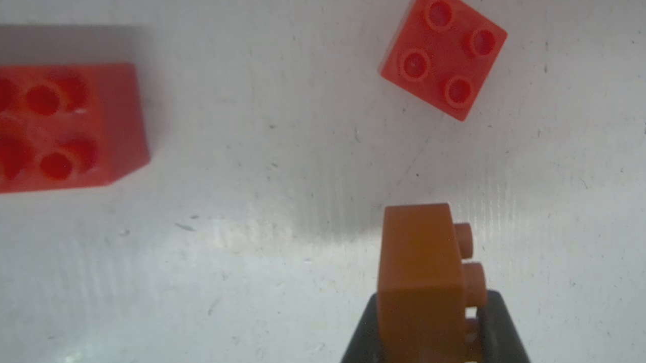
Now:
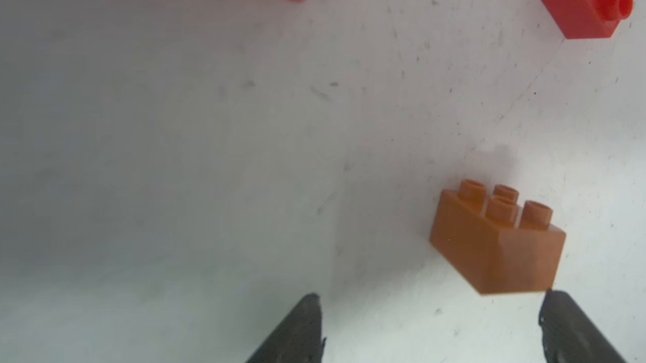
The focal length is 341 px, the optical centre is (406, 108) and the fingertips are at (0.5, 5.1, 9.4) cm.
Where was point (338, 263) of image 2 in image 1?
[238, 350]
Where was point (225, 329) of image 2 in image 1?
out of view
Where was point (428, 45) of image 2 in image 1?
[276, 163]
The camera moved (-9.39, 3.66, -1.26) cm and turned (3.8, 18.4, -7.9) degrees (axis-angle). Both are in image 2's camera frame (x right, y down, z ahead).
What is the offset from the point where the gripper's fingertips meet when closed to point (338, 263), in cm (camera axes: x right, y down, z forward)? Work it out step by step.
Match in image 1: (238, 350)
Lens distortion: small
Corrected for the turn = (238, 350) rotated by (-3.8, -18.4, 7.9) degrees = (1, 421)
Disparity in x = 1 − 338 = -337 px
Pixels from centre = 1 − 406 = -405 px
Depth = (focal length × move right − pixels from centre × move ahead) ÷ disparity = (341 × (-9.39) − (-405) × (-1.26)) ÷ (-337) = (-3201.99 − 510.3) ÷ (-337) = -3712.29 ÷ (-337) = 11.0 cm
Right of the camera ≈ -2.2 cm
Down from the camera ≈ 4.7 cm
From the fingertips = (right, down, depth) − fingertips = (-2.2, 4.7, 11.0) − (0.5, 5.1, 9.4) = (-2.7, -0.4, 1.6) cm
Between the fingers? no
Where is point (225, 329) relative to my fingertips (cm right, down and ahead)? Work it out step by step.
Match in image 1: out of view, so can't triangulate
Depth ≈ 9.7 cm
Right of the camera ≈ -5.2 cm
Down from the camera ≈ 5.9 cm
From the fingertips = (right, down, depth) − fingertips = (-5.2, 5.9, 9.7) − (0.5, 5.1, 9.4) = (-5.7, 0.8, 0.3) cm
Between the fingers? no
